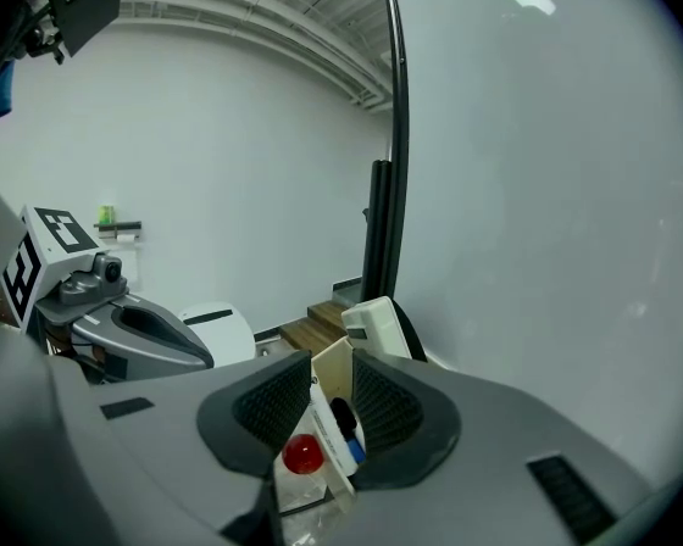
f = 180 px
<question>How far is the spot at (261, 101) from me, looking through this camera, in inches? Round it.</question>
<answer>38in</answer>
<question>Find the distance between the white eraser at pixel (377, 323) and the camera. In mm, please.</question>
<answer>121mm</answer>
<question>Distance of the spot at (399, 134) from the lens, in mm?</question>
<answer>142mm</answer>
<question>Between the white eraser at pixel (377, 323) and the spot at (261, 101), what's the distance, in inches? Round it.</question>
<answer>67in</answer>
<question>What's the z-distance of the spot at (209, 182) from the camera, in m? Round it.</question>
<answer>0.93m</answer>
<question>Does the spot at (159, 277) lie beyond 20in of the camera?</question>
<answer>yes</answer>
